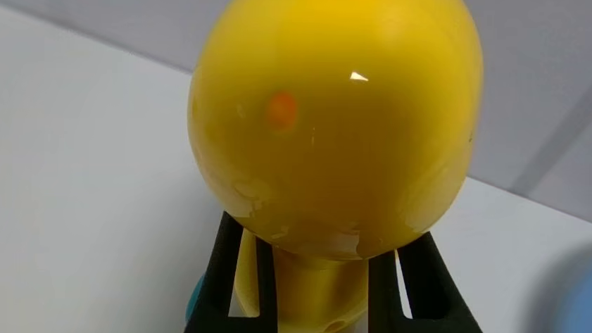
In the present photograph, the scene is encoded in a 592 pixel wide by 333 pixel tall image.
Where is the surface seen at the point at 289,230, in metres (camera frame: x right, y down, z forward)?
(-0.001, 0.012, 0.085)

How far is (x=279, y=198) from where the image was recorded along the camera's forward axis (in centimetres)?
8.2

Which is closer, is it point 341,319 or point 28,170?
point 341,319

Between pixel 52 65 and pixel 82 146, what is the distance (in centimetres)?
10.7

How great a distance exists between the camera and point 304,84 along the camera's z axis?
3.01 inches

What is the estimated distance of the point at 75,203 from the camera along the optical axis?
1.020 ft

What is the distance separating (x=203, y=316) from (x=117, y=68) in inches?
14.55

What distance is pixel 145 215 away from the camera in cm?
30.9

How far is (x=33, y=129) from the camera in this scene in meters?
0.351

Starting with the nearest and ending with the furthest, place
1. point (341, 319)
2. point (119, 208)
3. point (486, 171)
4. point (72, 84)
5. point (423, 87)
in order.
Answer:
1. point (423, 87)
2. point (341, 319)
3. point (119, 208)
4. point (486, 171)
5. point (72, 84)

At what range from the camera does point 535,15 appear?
0.810ft

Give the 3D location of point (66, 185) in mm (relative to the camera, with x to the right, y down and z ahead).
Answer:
(-165, 14, 320)

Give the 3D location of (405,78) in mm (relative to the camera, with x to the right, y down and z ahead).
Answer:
(18, -14, 76)

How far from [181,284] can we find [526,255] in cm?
23.1

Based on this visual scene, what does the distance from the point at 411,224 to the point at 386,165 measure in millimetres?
15

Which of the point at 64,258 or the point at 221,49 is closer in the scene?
the point at 221,49

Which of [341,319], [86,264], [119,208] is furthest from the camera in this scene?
[119,208]

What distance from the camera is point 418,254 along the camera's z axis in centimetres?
10.0

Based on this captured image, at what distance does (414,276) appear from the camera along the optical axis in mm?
98

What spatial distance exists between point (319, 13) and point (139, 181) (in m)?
0.278

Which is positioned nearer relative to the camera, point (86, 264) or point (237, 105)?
point (237, 105)

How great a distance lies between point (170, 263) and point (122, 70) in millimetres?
201

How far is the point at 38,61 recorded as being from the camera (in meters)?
0.402
